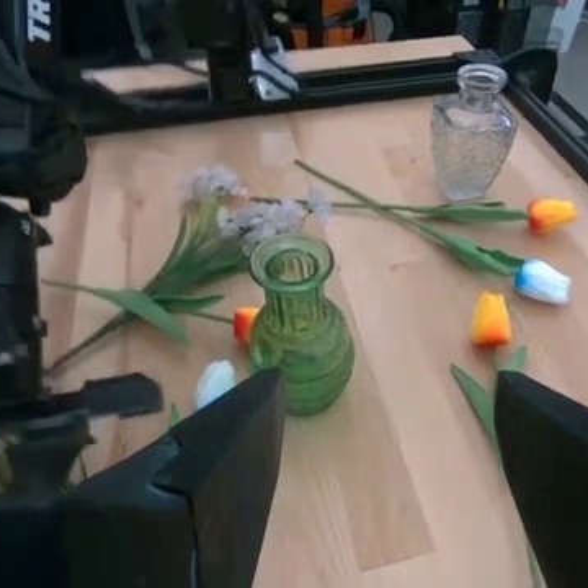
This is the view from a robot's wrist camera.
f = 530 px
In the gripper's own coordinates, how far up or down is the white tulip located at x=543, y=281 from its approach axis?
You'd move 9.0 centimetres down.

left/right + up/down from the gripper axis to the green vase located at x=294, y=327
Move the gripper 4.1 centimetres to the left and 7.7 centimetres down.

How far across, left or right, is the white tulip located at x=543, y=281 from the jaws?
It's 15.8 centimetres to the right.

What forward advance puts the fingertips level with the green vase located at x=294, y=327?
Looks like 20.3 centimetres.

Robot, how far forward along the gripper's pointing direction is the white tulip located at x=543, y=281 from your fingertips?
32.7 centimetres forward.

